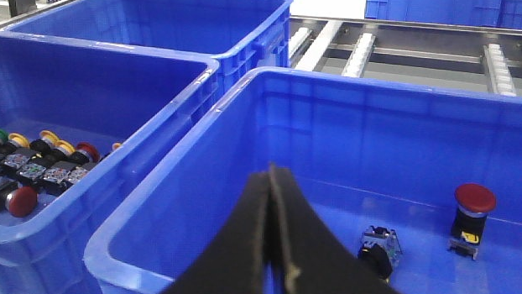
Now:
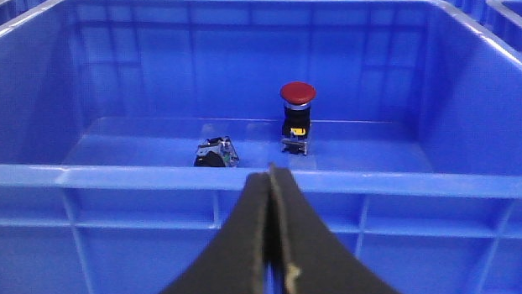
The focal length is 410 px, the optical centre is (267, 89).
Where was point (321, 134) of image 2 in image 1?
[495, 237]
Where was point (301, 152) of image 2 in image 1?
[470, 256]
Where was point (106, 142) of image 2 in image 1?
hidden
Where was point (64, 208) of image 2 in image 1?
out of view
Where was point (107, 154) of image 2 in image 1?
hidden
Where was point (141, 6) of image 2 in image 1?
[321, 85]
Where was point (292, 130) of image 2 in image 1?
[463, 234]
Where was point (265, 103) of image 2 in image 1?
[432, 189]
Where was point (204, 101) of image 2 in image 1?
[367, 174]
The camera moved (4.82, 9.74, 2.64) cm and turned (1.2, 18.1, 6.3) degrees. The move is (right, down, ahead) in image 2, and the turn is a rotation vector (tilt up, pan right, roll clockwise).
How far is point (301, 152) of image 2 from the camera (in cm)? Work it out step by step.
In image 1: (470, 256)
Lens distortion: small
With the camera's turn undone = (470, 256) rotated by (-1.2, -18.1, -6.3) degrees = (343, 234)
Disparity in y = 234 - 152 = 82 px
Pixels from centre = 234 - 89 = 145 px
Depth = (focal length · move down - pixels from centre · move ahead) / disparity = (410 · 9.74 - 145 · 2.64) / 82 = (3993.4 - 382.8) / 82 = 3610.6 / 82 = 44.0 cm
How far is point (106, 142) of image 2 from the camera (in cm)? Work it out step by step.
In image 1: hidden, so can't triangulate
Depth by eye ≈ 46.8 cm
